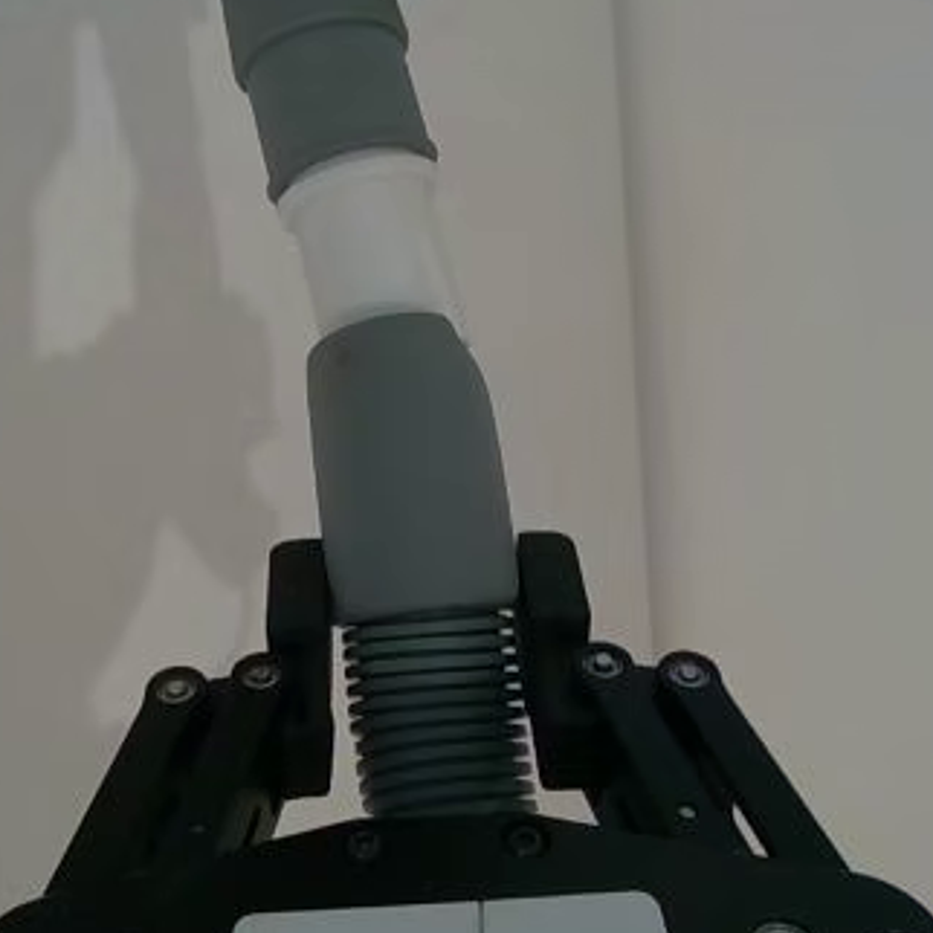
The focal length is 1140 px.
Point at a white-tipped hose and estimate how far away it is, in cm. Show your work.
Position in the image: (357, 215)
Endpoints: (352, 157), (377, 315)
Apparent size = √((377 - 352)² + (315 - 157)²) = 160 px
Physical size ≈ 2.3 cm
Depth = focal length × physical size / apparent size = 1140 × 2.3 / 160 = 16.4 cm
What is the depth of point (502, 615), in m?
0.15
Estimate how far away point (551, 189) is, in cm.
46.8
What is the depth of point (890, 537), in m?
0.44
